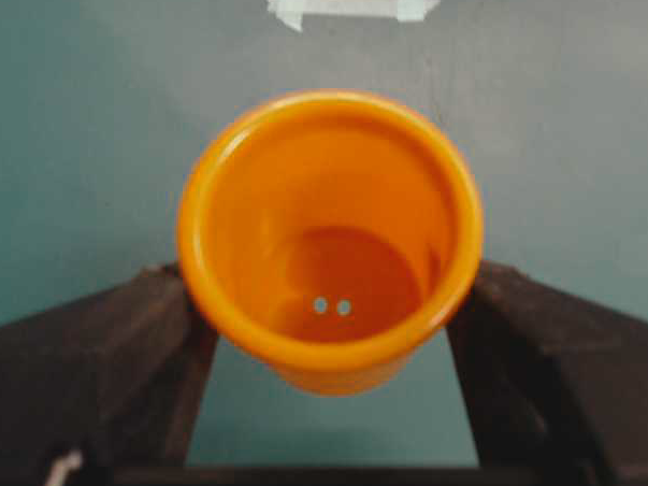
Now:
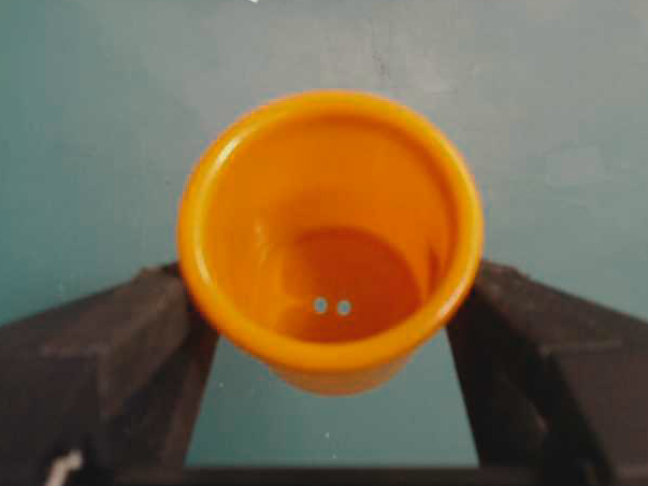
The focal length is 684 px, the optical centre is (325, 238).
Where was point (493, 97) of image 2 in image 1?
[567, 163]
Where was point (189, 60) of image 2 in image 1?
[218, 94]
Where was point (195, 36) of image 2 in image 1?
[226, 64]
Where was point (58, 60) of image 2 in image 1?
[70, 85]
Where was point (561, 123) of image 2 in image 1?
[646, 201]
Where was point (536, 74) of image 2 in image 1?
[618, 137]
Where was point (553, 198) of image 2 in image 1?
[635, 297]
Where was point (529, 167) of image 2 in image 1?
[607, 255]
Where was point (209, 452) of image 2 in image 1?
out of view
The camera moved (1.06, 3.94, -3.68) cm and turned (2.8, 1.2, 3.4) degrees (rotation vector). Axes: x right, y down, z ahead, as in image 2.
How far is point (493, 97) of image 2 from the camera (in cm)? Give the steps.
Same point in image 1: (567, 163)
Lens distortion: small
Without the rotation = (567, 163) rotated by (-2.8, -1.2, -3.4) degrees = (546, 183)
Parallax in y = 183 − 97 = 86 px
Pixels from centre = 183 − 238 = -55 px
Depth = (focal length × move down − pixels from centre × move ahead) ÷ parallax = (684 × 3.94 − (-55) × (-3.68)) ÷ 86 = (2694.96 − 202.4) ÷ 86 = 2492.56 ÷ 86 = 29.0 cm
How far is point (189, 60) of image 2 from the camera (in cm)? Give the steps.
Same point in image 1: (218, 94)
Lens distortion: small
Without the rotation = (218, 94) rotated by (-2.8, -1.2, -3.4) degrees = (197, 135)
Parallax in y = 135 − 60 = 75 px
Pixels from centre = 135 − 238 = -103 px
Depth = (focal length × move down − pixels from centre × move ahead) ÷ parallax = (684 × 3.94 − (-103) × (-3.68)) ÷ 75 = (2694.96 − 379.04) ÷ 75 = 2315.92 ÷ 75 = 30.9 cm
